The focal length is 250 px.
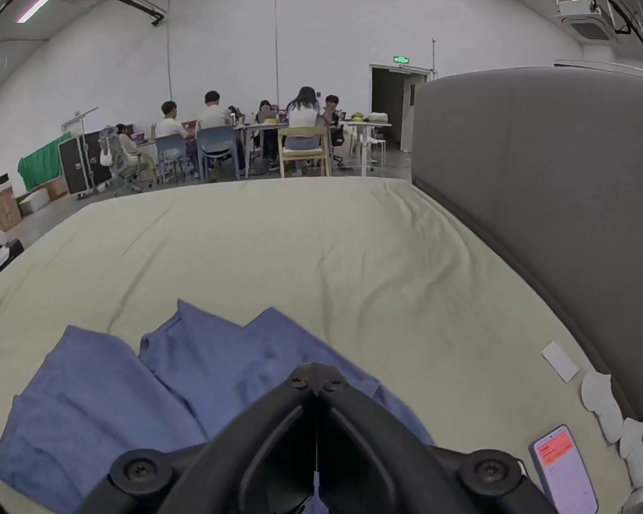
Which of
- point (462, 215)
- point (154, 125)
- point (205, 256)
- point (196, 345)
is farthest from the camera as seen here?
point (154, 125)

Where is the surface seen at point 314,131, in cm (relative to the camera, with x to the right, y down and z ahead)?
(-7.3, -137.4, 256.6)

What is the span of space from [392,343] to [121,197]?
1639 millimetres

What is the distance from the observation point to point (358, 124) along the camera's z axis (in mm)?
2679

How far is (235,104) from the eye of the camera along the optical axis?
492.6 centimetres

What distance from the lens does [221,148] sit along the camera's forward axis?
275.5 cm

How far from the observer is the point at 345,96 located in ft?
16.575

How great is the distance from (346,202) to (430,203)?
0.333 m

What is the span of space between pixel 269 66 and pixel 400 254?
233.46 inches

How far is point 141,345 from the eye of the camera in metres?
0.339

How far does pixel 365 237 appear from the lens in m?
0.667

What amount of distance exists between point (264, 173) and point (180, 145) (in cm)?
133.1

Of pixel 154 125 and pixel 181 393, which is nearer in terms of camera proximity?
pixel 181 393

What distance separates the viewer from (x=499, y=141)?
0.534 m

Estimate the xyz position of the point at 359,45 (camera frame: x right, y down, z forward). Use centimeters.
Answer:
(87.7, -478.1, 440.8)

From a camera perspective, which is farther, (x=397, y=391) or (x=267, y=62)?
(x=267, y=62)

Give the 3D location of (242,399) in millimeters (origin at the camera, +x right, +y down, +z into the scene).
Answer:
(-100, 181, 282)

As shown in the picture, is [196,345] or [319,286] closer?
[196,345]

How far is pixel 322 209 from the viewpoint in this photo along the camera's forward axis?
0.853m

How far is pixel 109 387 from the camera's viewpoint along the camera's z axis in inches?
10.15

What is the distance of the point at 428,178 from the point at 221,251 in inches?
35.99

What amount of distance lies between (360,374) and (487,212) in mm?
615

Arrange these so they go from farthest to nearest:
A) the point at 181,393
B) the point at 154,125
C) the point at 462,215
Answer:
the point at 154,125 > the point at 462,215 > the point at 181,393
